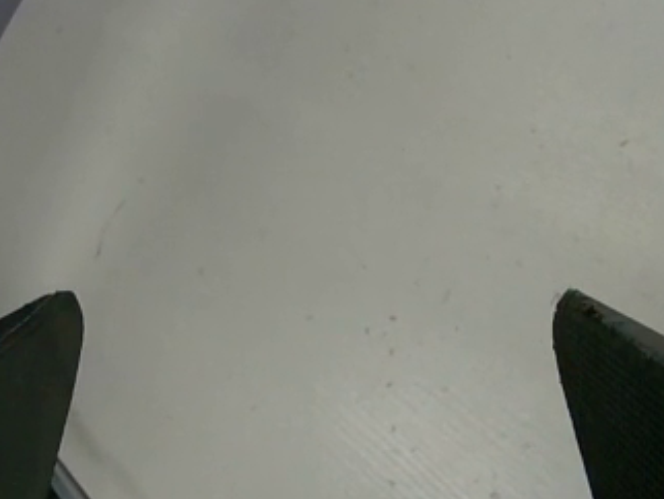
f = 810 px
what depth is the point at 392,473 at about 37.9 cm
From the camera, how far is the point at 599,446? about 12.8 cm
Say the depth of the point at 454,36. about 42.3 cm
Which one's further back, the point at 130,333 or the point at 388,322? the point at 130,333
